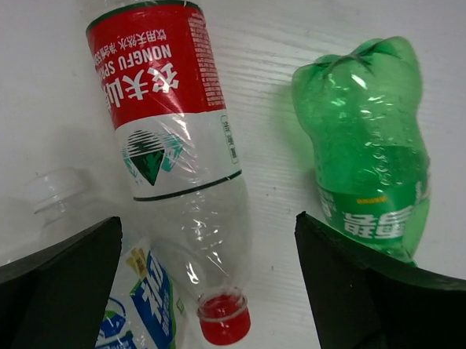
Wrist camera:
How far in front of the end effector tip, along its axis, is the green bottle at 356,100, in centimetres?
4.1

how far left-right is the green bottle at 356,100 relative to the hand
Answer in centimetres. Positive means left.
-7.0

